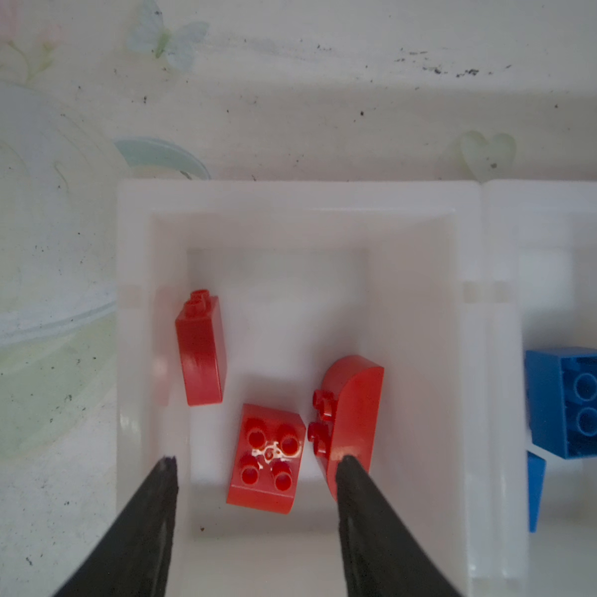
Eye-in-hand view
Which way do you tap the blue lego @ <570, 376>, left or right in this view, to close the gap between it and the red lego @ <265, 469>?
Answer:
left
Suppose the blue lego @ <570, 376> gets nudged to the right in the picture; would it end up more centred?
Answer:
no
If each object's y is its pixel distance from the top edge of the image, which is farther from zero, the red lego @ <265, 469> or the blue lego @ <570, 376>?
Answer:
the red lego
